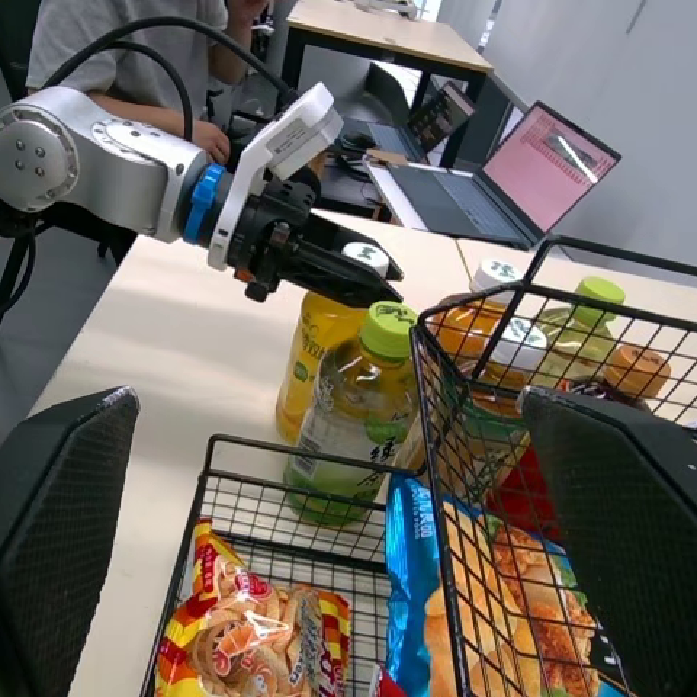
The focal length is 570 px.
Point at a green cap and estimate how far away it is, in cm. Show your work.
Pixel: (389, 320)
Opposite edges: (382, 356), (393, 302)
Span in pixels = √((393 - 382)² + (356 - 302)²) = 55 px
Physical span ≈ 2.9 cm
Depth = focal length × physical span / span in pixels = 570 × 2.9 / 55 = 30.1 cm
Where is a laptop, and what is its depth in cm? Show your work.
Pixel: (543, 167)
Opposite edges: (424, 221), (605, 144)
Span in pixels = √((605 - 424)² + (221 - 144)²) = 197 px
Physical span ≈ 37.4 cm
Depth = focal length × physical span / span in pixels = 570 × 37.4 / 197 = 108.2 cm
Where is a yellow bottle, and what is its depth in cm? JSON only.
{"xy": [327, 323], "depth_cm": 34.1}
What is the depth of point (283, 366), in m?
0.48
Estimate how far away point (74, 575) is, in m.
0.07
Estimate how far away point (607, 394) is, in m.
0.31
